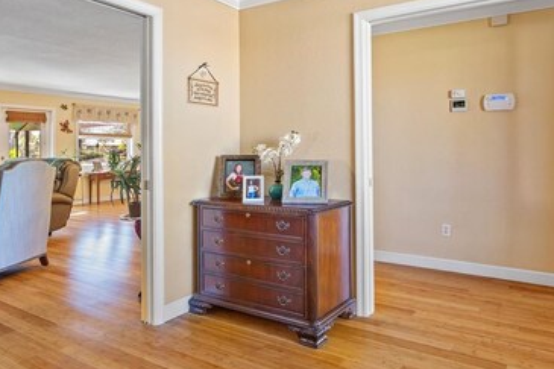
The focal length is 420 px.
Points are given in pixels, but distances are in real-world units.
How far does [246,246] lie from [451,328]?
1.42 m

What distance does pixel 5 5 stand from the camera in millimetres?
3624

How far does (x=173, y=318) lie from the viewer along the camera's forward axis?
10.1 ft

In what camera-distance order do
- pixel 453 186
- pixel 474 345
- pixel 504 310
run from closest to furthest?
pixel 474 345 < pixel 504 310 < pixel 453 186

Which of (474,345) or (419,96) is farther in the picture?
(419,96)

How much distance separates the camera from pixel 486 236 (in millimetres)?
3828

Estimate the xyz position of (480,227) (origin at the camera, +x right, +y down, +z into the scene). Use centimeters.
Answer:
(186, 37, 385)

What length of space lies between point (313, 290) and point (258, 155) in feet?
3.76

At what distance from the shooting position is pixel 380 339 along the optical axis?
267cm

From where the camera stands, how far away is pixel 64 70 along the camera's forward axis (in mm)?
6508

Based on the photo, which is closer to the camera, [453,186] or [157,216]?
[157,216]

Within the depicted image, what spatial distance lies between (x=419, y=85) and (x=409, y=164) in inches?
31.1

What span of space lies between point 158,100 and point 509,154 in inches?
118

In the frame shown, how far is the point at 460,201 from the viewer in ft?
12.9

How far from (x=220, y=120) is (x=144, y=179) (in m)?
0.79

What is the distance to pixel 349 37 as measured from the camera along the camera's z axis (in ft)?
9.63

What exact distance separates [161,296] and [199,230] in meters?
0.50

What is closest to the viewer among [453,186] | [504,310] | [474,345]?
[474,345]

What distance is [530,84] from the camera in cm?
351

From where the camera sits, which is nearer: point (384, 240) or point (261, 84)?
point (261, 84)

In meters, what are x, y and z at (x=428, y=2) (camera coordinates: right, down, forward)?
(0.99, -1.19, 2.62)

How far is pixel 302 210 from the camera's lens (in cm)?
261

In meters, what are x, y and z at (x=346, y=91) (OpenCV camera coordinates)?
(0.51, -0.67, 2.98)
